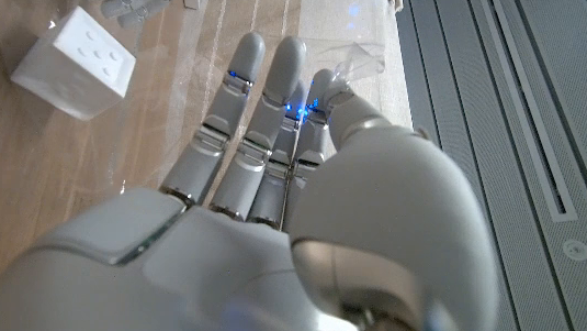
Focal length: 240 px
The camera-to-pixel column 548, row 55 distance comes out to 46.5 inches.
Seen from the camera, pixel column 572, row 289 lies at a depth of 40.7 inches.
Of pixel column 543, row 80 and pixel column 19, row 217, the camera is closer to pixel column 19, row 217.
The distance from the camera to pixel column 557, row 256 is 42.5 inches.
